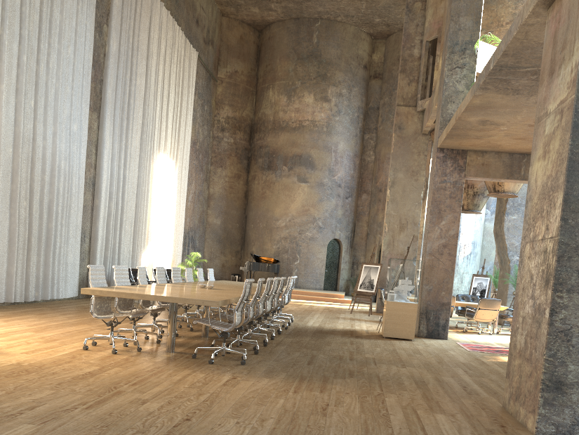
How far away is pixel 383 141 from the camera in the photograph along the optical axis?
27.7 m

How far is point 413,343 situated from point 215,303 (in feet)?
18.5

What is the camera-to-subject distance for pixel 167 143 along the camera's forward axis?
67.0 feet

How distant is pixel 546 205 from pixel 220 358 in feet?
13.5

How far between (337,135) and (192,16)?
7.54m

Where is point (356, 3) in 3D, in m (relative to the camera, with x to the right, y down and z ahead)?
(2.60, -8.16, 25.39)

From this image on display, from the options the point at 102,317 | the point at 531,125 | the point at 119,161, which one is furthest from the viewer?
the point at 119,161

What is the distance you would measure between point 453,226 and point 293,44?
1668 cm

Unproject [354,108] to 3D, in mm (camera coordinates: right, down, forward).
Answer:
(2780, -4611, 27605)

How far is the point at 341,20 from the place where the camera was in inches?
1070

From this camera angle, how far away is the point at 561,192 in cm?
508

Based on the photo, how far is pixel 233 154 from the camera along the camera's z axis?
27.9m

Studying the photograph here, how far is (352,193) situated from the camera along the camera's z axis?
27.7 metres

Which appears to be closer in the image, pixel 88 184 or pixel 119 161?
pixel 88 184

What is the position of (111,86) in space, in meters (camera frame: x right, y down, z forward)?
(-4.43, -3.19, 15.97)

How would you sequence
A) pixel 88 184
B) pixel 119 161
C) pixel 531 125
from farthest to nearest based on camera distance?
pixel 119 161 → pixel 88 184 → pixel 531 125

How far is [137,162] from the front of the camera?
708 inches

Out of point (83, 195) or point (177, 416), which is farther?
point (83, 195)

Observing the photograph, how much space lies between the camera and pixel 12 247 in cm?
1153

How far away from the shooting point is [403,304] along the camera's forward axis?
11705 mm

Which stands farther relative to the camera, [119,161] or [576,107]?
[119,161]

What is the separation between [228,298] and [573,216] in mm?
4005

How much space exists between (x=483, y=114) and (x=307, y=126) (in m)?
17.0
